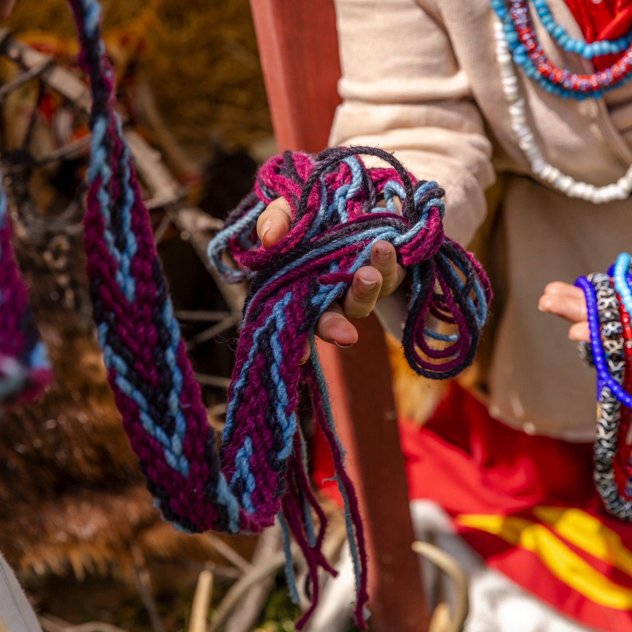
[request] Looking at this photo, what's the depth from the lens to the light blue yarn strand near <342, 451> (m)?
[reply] 0.564 meters.
